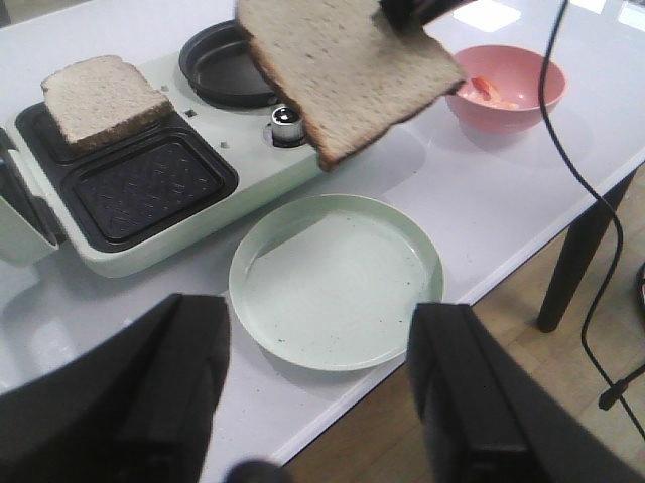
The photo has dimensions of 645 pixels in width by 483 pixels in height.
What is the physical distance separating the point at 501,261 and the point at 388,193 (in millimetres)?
132

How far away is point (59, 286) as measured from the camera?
450 millimetres

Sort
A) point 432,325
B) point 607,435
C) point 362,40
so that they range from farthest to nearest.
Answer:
point 607,435, point 362,40, point 432,325

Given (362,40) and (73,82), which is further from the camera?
(73,82)

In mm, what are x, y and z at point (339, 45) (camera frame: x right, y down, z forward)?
(9, -104, 298)

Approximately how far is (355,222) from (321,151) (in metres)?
0.22

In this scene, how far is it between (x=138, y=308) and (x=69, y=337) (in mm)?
58

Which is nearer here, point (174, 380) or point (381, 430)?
point (174, 380)

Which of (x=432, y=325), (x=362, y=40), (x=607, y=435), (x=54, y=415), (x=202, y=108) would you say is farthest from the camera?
(x=607, y=435)

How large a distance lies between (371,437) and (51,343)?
840 mm

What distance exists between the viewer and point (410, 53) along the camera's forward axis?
0.30 m

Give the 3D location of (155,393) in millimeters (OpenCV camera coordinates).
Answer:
(-27, 29, 82)

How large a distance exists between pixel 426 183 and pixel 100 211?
1.056ft

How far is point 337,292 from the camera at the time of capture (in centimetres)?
43.3

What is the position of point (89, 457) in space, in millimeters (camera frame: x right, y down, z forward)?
(-32, 33, 69)

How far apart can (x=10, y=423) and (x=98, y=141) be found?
0.47m

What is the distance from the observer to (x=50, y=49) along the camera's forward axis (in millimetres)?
732

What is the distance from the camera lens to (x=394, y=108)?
284 mm

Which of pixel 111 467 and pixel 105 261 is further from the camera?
pixel 105 261

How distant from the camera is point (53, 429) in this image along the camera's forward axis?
64 mm

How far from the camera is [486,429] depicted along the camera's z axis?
74 millimetres

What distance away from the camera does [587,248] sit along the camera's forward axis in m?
0.98

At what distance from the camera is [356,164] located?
1.809ft
